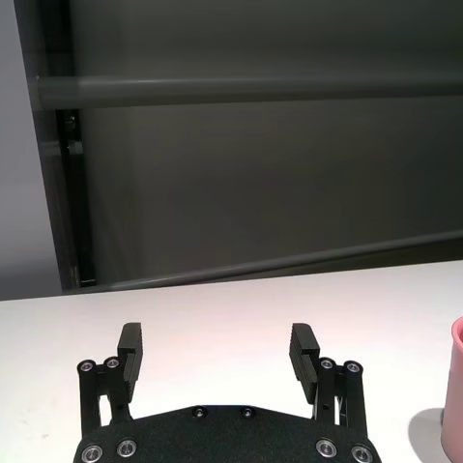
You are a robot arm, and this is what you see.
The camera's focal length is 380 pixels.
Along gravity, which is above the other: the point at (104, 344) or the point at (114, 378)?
the point at (114, 378)
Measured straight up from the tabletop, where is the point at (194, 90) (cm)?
22.2 centimeters
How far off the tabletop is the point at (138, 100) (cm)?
20.9 centimeters
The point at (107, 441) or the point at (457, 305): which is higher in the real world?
the point at (107, 441)
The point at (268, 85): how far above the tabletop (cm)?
22.8 centimeters
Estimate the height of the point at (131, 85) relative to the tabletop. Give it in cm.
23.0 centimeters
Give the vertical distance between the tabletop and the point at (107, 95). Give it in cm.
21.7 centimeters
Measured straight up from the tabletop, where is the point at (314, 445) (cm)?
12.7 centimeters
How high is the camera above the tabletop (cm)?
21.4 centimeters
